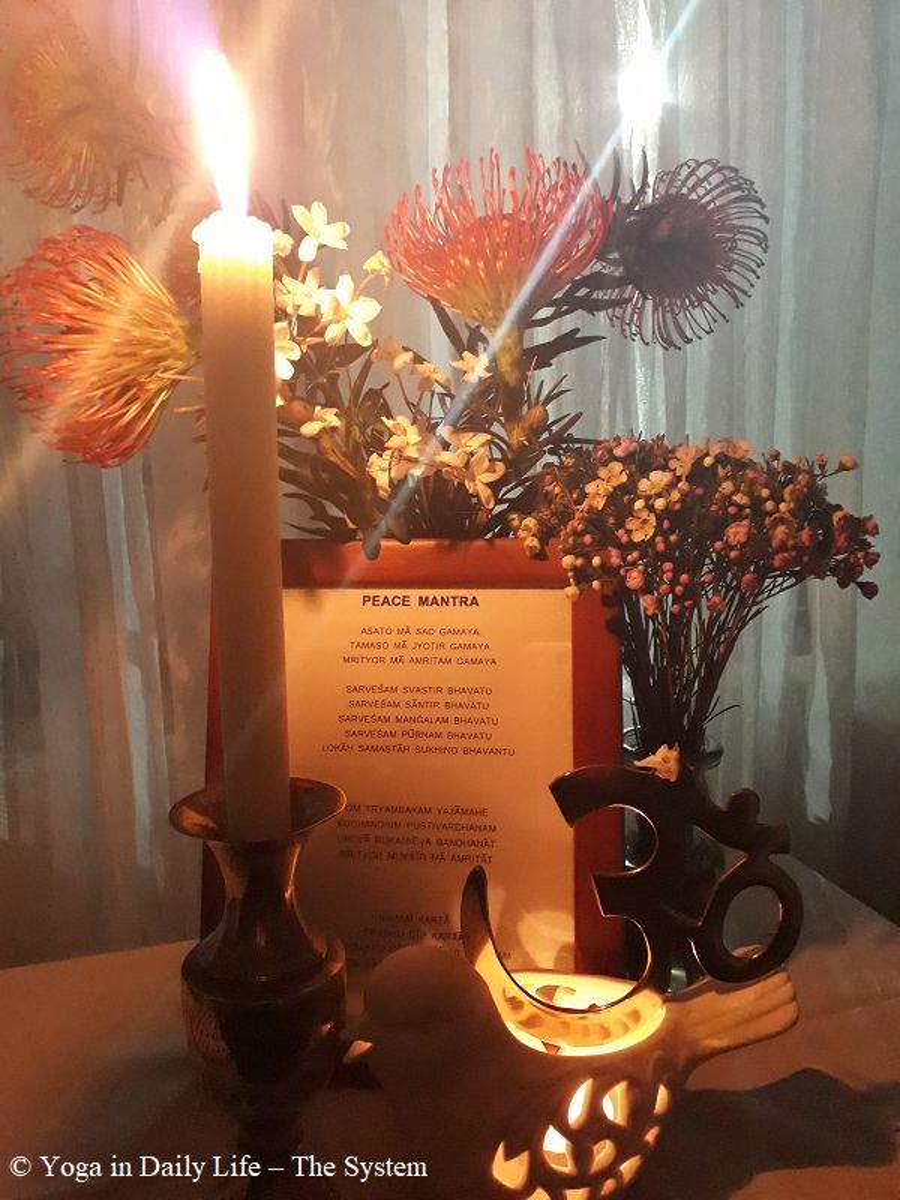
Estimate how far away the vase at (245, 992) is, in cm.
32.4
